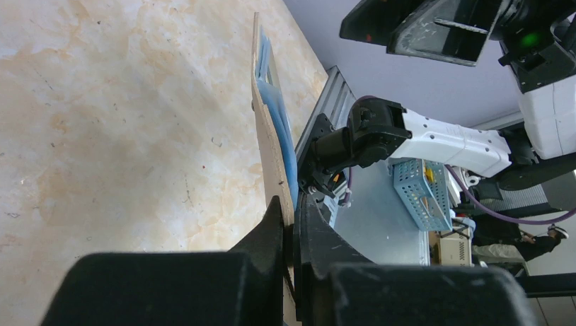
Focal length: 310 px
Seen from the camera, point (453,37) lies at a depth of 0.22 m.
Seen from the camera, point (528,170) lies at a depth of 0.45 m.
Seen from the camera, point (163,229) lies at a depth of 0.27 m.
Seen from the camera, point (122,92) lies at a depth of 0.28 m.
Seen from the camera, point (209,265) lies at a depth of 0.03 m.
